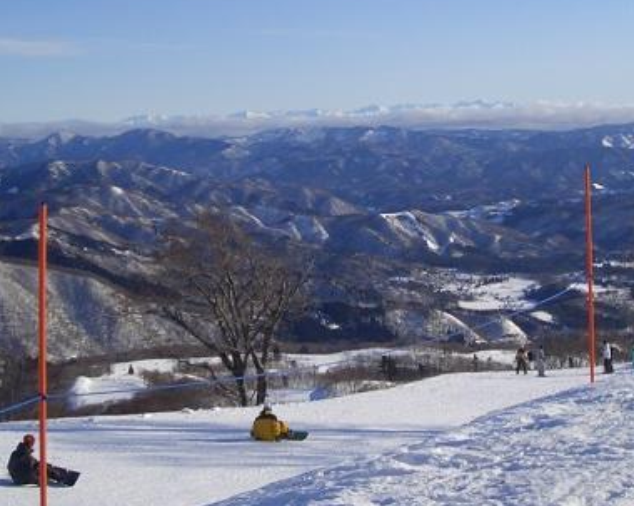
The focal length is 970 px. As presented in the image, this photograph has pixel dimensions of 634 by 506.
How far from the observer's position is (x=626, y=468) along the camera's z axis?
827cm

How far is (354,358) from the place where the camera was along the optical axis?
6937 cm

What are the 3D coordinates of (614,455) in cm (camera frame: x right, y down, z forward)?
(270, 183, 883)

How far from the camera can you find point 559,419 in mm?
11511

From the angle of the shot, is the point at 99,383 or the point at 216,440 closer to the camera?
the point at 216,440

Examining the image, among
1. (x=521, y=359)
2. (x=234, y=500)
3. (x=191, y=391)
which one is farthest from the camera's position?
(x=191, y=391)

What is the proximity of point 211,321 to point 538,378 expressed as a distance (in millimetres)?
12365

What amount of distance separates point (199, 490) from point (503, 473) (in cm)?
726

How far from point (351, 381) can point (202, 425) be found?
26.7 metres

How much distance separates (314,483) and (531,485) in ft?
8.77

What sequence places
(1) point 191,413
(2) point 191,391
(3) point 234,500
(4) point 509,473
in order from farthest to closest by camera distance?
(2) point 191,391, (1) point 191,413, (3) point 234,500, (4) point 509,473

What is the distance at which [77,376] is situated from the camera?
65251 millimetres

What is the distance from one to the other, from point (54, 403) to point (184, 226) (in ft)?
56.8

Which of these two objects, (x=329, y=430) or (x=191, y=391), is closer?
(x=329, y=430)

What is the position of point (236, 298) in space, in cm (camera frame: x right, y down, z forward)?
(-291, 162, 3518)

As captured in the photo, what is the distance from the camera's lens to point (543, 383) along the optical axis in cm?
2869

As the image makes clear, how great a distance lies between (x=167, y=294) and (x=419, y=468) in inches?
1186

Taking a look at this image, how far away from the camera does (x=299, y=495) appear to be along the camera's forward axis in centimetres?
935

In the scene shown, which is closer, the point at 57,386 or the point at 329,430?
the point at 329,430

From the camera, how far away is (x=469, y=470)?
9.28m

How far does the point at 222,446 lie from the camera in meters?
19.3

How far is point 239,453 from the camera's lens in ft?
60.4

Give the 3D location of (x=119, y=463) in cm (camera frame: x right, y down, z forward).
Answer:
(-356, 379, 1781)
